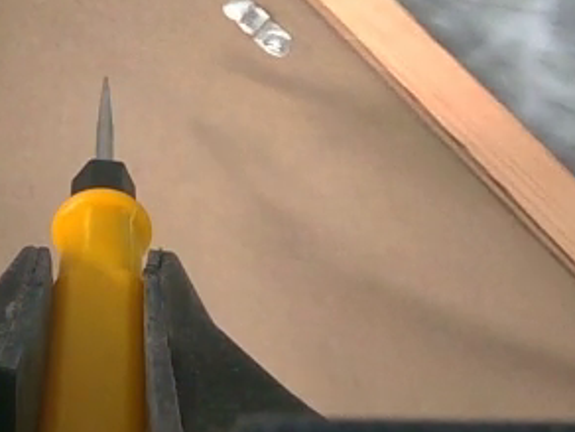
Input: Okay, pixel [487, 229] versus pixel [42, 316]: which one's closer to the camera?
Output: Pixel [42, 316]
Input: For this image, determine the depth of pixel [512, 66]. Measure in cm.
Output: 24.8 centimeters
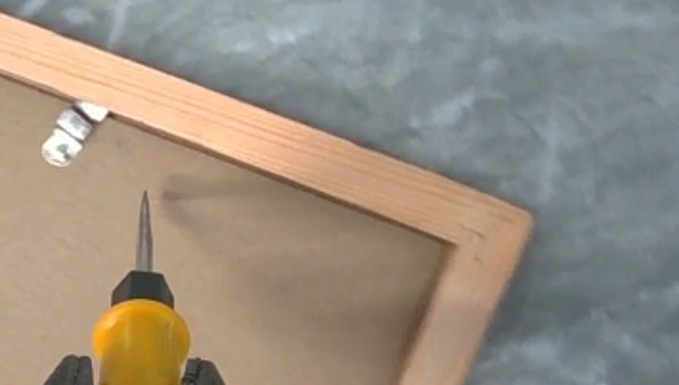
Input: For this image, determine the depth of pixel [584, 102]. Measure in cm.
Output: 22.9 centimeters
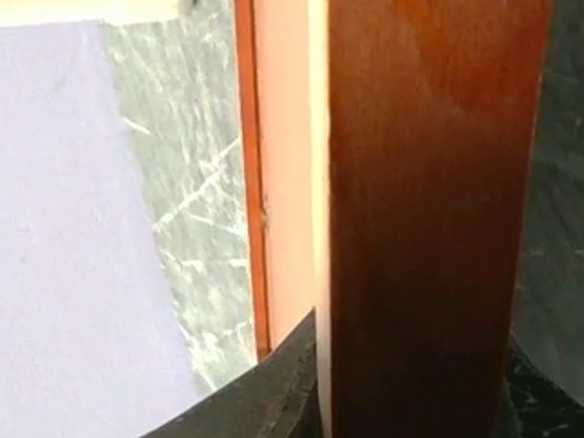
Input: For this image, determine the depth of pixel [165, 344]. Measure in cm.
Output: 69.7 centimeters
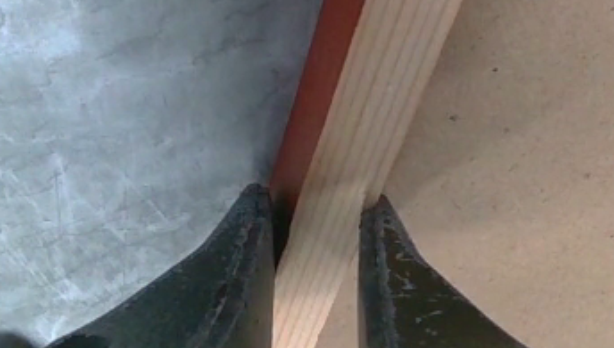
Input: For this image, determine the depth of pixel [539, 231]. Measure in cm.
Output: 16.5 centimeters
